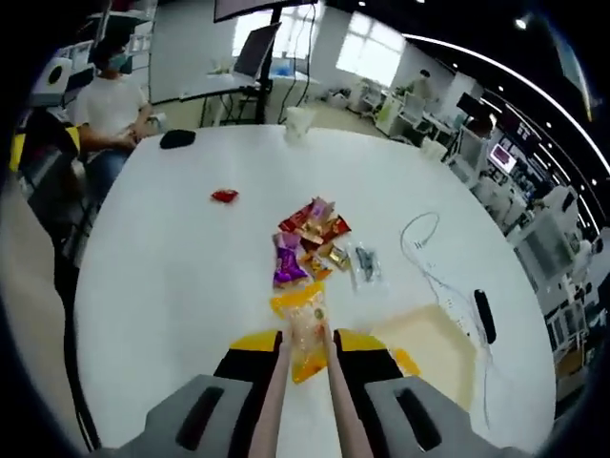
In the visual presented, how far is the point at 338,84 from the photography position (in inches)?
144.52

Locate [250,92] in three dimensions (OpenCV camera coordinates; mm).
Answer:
(-189, -470, 517)

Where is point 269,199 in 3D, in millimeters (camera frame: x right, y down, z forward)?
(-65, -61, 330)

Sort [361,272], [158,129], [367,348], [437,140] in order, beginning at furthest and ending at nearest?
[437,140] > [158,129] > [361,272] > [367,348]

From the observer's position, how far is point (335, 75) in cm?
349.4

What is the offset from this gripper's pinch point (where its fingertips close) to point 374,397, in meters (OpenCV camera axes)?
(0.009, -0.005, -0.082)

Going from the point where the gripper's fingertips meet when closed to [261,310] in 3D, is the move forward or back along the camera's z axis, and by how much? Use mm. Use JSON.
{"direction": "forward", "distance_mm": 87}

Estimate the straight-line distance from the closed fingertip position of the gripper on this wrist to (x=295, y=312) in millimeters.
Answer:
22

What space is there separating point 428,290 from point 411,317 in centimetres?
7.6

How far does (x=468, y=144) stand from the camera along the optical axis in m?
1.251

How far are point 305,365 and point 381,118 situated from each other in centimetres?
413.8

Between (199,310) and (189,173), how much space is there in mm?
276

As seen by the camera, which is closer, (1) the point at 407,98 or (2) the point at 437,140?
(1) the point at 407,98

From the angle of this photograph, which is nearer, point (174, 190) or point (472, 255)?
point (174, 190)

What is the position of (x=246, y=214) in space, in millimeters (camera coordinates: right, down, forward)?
(-95, -34, 300)

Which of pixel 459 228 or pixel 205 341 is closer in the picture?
pixel 205 341

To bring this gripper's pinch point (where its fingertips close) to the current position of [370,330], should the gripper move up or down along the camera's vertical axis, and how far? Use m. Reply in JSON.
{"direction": "down", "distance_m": 0.061}

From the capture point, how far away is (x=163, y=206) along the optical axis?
0.894 ft

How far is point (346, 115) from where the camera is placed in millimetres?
3491

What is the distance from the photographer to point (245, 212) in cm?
30.2

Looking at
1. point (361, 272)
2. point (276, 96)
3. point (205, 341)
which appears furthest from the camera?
point (276, 96)

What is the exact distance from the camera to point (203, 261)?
23.4cm

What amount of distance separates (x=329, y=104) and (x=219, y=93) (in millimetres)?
4220

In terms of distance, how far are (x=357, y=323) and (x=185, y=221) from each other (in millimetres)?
281

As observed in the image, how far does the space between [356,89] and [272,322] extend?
15.723ft

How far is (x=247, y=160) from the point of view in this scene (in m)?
0.394

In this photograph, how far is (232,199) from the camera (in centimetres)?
30.8
